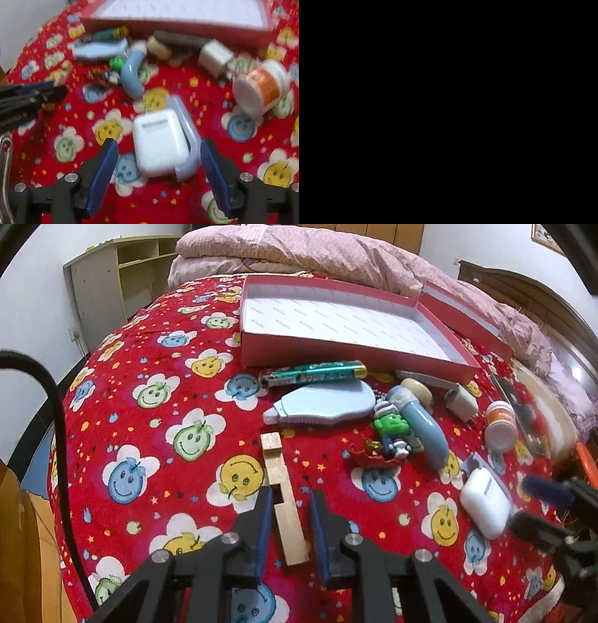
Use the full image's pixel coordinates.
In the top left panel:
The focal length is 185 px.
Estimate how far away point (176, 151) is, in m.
0.13
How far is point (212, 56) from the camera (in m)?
0.18
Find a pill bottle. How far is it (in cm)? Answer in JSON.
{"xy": [262, 88], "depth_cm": 13.3}
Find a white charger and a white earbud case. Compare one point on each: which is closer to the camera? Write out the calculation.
White charger: pixel (215, 56), depth: about 17.9 cm
White earbud case: pixel (160, 143), depth: about 13.9 cm
Compare the depths: 13.9 < 17.9
Answer: white earbud case
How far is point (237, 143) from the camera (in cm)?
14.8
